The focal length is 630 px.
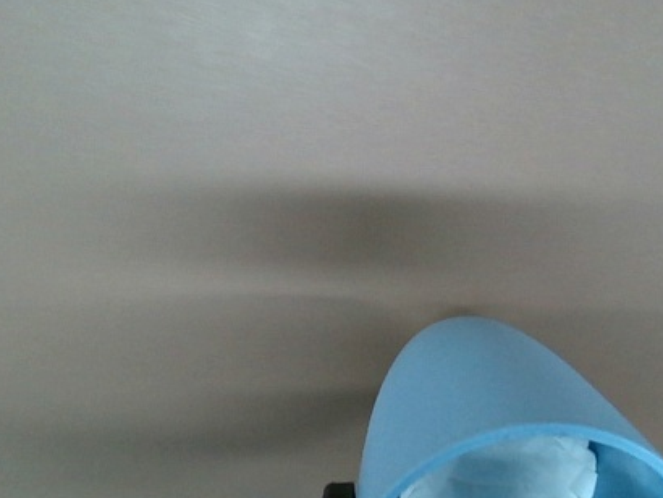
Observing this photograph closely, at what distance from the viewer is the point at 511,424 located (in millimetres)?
128

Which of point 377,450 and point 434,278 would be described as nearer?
point 377,450

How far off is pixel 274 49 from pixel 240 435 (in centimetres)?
16.2

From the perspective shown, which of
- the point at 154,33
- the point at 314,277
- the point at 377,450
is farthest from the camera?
the point at 314,277

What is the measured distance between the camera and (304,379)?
27.1 centimetres

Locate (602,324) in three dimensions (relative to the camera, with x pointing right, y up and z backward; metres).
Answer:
(0.120, -0.033, -0.266)

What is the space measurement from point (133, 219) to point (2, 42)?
7.5 centimetres

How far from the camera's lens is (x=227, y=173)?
25.2 cm

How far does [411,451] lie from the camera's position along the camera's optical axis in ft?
0.437

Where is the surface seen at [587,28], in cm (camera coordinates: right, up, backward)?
(10.0, 8.6, -24.0)

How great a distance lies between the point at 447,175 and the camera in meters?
0.252

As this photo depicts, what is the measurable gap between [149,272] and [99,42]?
8.7 cm

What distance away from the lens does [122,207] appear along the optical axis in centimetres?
25.5

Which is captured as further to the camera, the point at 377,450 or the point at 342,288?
the point at 342,288

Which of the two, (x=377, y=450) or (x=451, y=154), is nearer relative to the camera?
(x=377, y=450)

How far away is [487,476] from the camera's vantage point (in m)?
0.185

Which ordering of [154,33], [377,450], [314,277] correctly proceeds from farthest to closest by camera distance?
[314,277]
[154,33]
[377,450]

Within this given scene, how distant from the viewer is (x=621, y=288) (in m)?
0.263

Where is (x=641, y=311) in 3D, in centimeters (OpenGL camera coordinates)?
(13.8, -2.8, -26.5)

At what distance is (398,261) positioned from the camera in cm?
26.0

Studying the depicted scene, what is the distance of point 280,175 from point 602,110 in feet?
0.433

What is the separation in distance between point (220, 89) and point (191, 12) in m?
0.028

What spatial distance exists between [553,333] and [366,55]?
0.141 m
